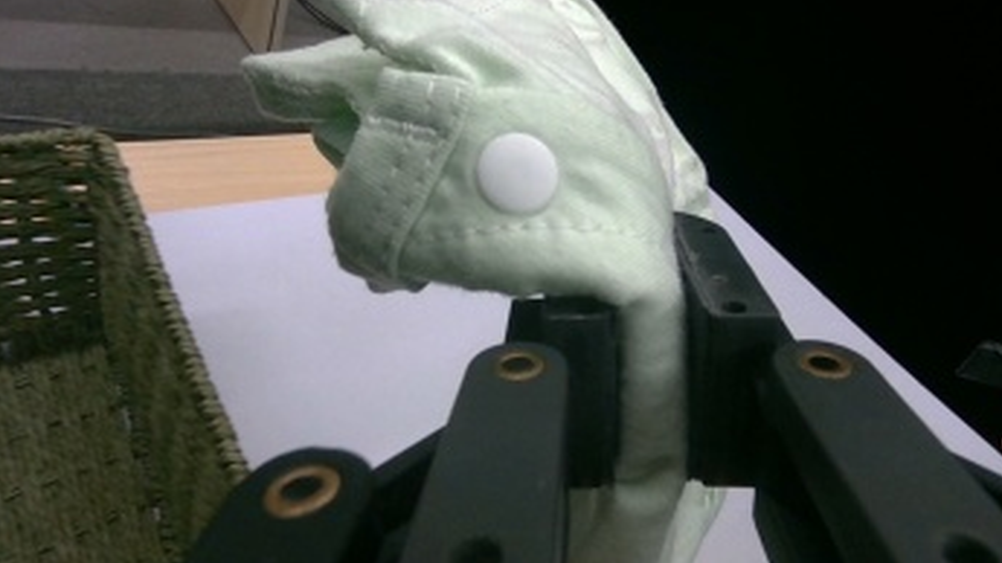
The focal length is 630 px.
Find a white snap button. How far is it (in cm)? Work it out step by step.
Location: (521, 172)
Endpoints: (477, 174), (559, 174)
Apparent size = 559 - 477 = 82 px
Physical size ≈ 1.0 cm
Depth = focal length * physical size / apparent size = 630 * 1.0 / 82 = 7.7 cm
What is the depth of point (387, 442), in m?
0.353
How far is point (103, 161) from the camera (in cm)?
26.5
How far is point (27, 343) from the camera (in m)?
0.300
